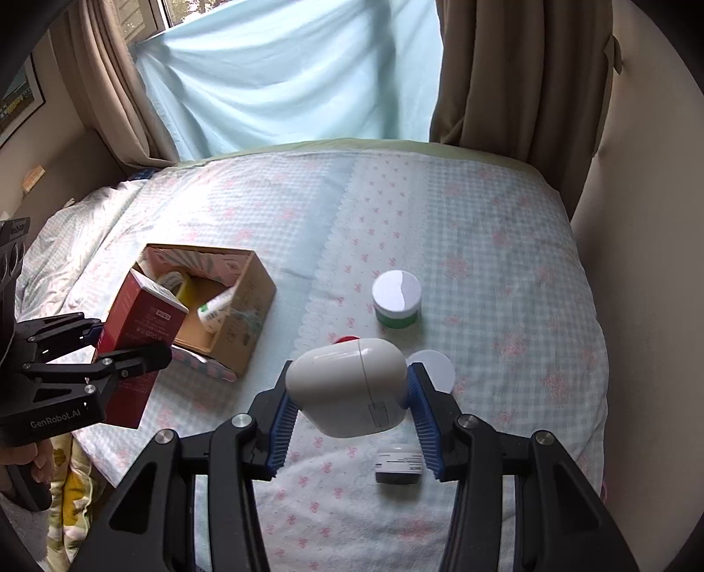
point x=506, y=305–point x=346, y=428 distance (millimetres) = 362
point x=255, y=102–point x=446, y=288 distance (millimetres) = 1018
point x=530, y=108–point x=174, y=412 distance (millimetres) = 1047
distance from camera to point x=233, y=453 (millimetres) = 56
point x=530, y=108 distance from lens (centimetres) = 45.7
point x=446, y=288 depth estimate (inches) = 16.1
